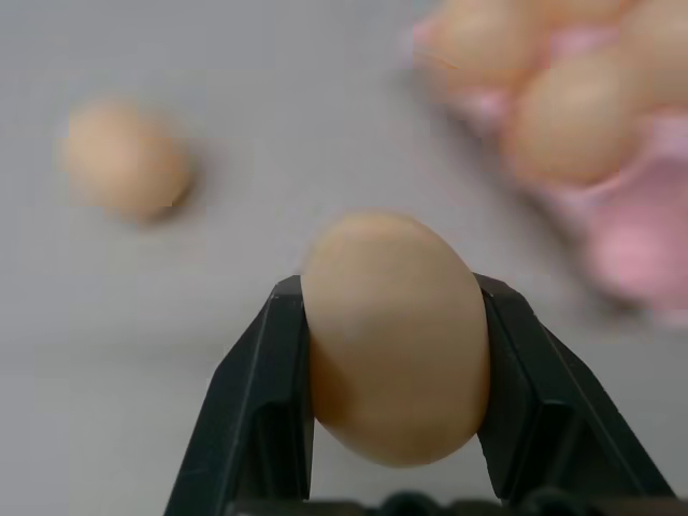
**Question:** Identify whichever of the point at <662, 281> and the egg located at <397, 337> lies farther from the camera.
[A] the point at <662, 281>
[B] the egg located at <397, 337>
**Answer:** A

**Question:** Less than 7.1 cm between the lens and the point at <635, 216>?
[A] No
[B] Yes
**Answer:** A

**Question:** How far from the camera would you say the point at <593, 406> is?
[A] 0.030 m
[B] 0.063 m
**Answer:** B

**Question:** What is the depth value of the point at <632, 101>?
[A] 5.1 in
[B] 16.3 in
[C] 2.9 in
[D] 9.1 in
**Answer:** A

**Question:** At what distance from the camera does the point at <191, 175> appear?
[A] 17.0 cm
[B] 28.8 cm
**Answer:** A

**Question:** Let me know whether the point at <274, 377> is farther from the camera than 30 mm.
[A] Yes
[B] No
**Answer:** A

